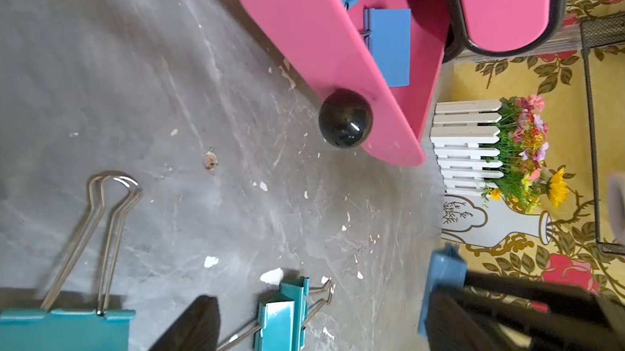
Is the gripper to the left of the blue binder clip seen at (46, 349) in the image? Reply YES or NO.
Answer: NO
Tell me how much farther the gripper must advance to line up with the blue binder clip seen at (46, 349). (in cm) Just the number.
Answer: 0.8
